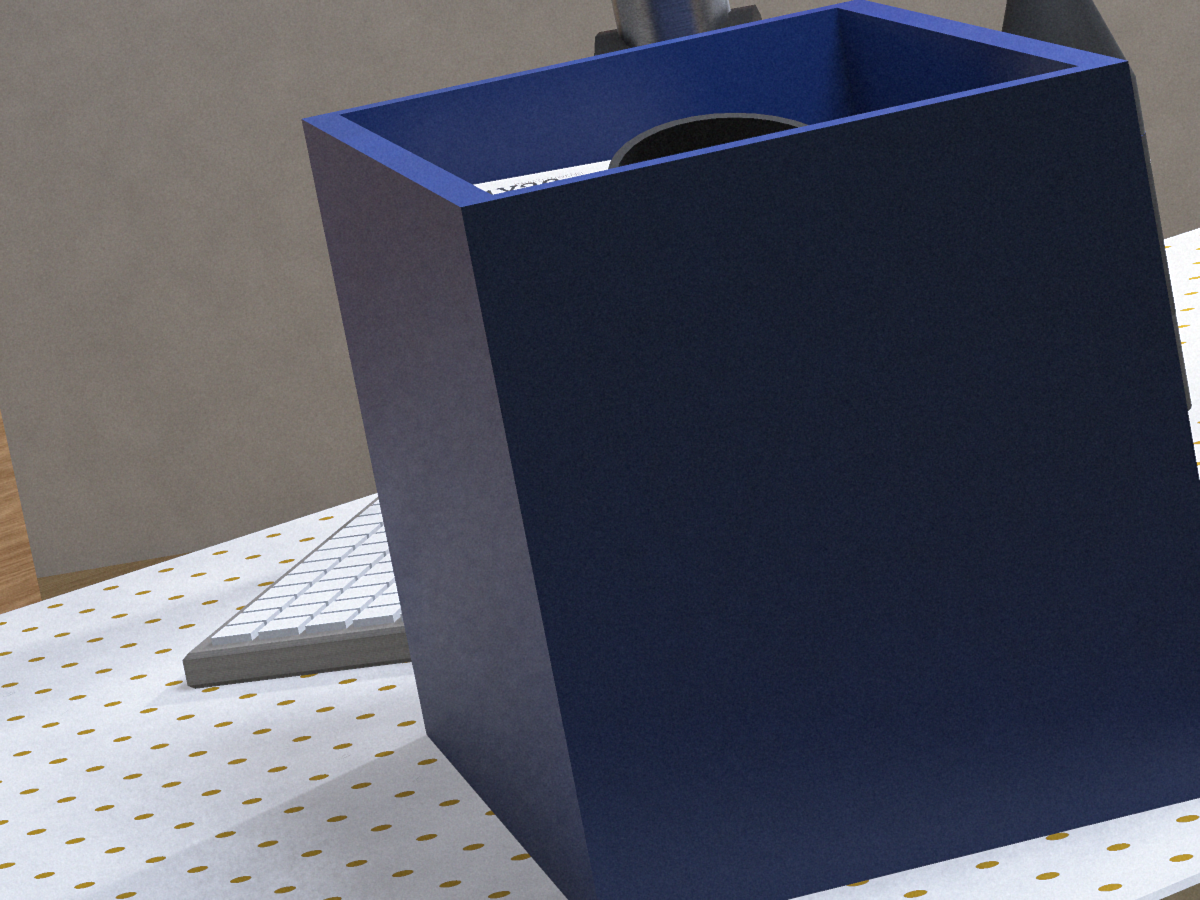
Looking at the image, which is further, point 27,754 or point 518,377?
point 27,754

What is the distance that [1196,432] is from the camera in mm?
1980

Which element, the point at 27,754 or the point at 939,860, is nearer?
the point at 939,860

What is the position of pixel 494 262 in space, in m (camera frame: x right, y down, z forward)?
(-0.030, -0.053, 1.404)

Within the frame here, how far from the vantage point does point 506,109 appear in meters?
1.69

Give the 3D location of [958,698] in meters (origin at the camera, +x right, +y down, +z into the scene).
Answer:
(0.105, 0.073, 1.452)

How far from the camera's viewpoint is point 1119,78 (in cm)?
143.4

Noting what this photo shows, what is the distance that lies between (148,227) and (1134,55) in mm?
1051

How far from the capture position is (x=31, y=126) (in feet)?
17.17

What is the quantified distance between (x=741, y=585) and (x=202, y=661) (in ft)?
1.55

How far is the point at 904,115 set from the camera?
4.667 ft

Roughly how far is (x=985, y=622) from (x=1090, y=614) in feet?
0.10

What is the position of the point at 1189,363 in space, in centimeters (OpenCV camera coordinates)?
(25.2, -3.7, 212.0)

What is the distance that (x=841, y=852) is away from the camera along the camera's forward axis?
57.14 inches

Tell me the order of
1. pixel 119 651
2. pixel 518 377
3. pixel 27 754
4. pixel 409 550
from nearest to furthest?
pixel 518 377
pixel 409 550
pixel 27 754
pixel 119 651

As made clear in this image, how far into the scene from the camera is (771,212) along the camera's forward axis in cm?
141.8

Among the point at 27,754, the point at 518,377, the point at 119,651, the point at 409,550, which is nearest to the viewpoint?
the point at 518,377

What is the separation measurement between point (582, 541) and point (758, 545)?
0.171 feet

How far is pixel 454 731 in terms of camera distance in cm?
165.8

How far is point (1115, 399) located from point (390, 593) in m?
0.50

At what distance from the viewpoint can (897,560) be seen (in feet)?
4.73

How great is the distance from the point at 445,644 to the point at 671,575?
0.22 metres
